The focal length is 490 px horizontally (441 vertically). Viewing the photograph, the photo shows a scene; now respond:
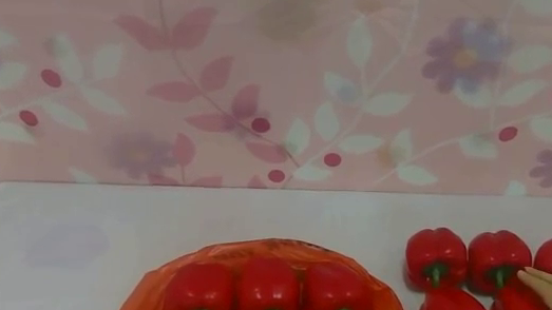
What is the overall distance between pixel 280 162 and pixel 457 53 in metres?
0.274

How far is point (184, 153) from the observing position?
2.322 ft

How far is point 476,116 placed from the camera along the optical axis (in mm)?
622

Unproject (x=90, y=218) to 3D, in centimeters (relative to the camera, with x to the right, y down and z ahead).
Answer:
(-25.1, 9.7, 69.2)

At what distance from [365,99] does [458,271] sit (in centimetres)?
25.9

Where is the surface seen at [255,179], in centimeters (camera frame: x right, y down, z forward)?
(-2.8, 3.8, 72.1)

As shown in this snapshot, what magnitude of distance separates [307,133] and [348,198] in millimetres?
126

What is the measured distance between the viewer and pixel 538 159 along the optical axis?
2.132ft

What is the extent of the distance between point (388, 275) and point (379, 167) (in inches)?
7.14

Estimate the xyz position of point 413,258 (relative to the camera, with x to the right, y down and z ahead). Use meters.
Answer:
(0.157, 0.128, 0.541)

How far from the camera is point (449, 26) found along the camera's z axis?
22.28 inches

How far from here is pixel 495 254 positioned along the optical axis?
53.2 centimetres

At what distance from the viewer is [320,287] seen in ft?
1.619

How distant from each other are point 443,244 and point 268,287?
20.8cm

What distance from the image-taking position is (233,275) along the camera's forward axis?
53.1 cm

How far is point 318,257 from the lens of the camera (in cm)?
56.5

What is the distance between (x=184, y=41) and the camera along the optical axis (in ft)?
1.934
